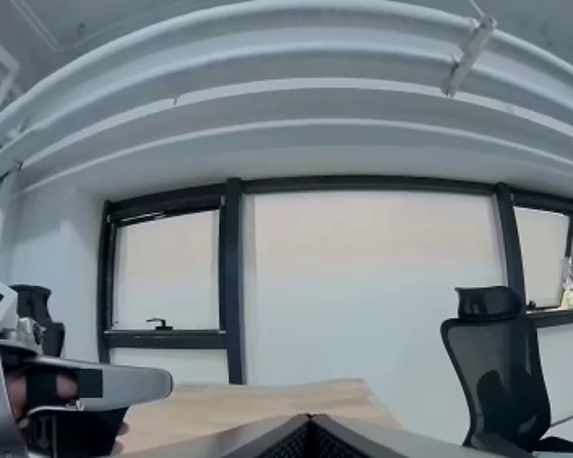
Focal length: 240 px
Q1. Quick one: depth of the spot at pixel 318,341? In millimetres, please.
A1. The camera is 1140 mm from the spot at pixel 318,341.

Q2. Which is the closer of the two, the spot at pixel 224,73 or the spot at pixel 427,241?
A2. Going with the spot at pixel 224,73.

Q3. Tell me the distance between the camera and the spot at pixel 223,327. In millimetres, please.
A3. It's roughly 1166 mm from the lens.

